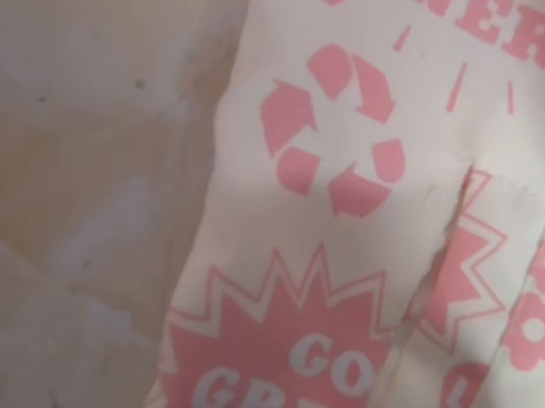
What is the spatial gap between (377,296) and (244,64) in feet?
0.171

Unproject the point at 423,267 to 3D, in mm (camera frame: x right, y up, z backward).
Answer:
(32, -13, -91)

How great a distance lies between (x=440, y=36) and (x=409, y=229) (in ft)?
0.127

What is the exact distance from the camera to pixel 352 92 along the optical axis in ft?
0.289

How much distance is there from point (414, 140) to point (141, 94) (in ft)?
0.192

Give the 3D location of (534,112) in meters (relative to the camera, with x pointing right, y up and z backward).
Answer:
(0.058, 0.019, -0.089)

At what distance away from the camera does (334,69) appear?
0.088 meters

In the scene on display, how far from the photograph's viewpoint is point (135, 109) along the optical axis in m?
0.104

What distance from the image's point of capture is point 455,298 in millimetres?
91

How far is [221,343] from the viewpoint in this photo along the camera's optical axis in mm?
91

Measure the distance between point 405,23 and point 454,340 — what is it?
6.4 cm

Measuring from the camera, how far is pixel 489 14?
0.089 meters

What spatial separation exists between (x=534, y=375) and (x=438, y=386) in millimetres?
23

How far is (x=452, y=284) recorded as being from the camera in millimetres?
91

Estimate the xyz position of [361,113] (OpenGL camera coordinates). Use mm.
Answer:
(18, 17, -88)

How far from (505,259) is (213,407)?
0.220ft

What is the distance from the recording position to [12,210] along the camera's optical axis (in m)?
0.104

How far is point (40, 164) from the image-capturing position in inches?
4.10
